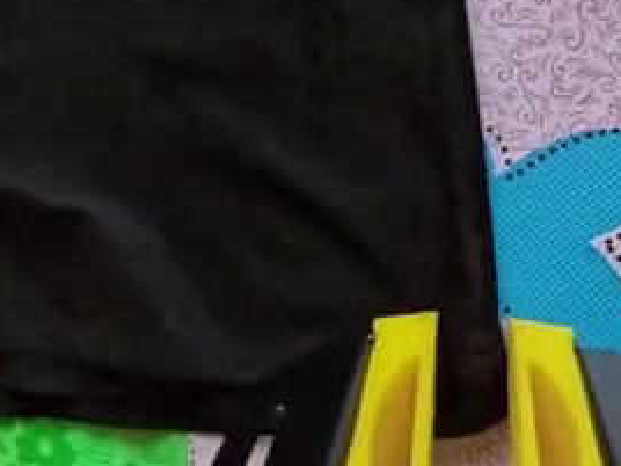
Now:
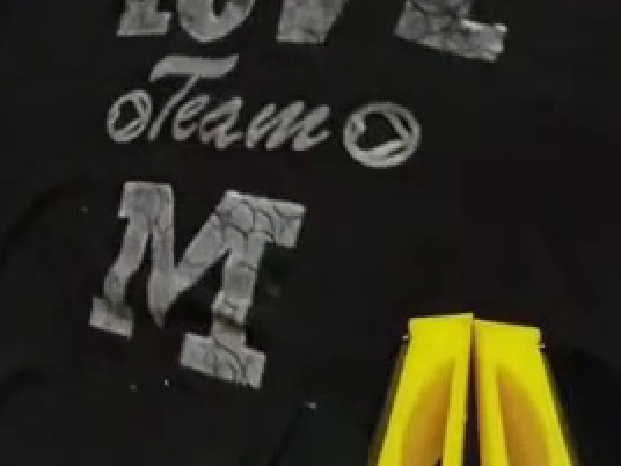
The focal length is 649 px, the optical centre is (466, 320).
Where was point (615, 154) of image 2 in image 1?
[265, 114]
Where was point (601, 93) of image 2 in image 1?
[248, 49]
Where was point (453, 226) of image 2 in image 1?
[124, 230]
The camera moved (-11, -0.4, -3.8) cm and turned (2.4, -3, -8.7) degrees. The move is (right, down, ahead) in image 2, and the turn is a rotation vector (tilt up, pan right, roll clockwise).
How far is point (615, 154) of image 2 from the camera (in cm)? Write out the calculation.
Match in image 1: (265, 114)
Lens distortion: too large to triangulate
Depth by eye ≈ 26.0 cm
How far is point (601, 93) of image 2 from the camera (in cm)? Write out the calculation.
Match in image 1: (248, 49)
Lens distortion: too large to triangulate
Depth by eye ≈ 26.2 cm
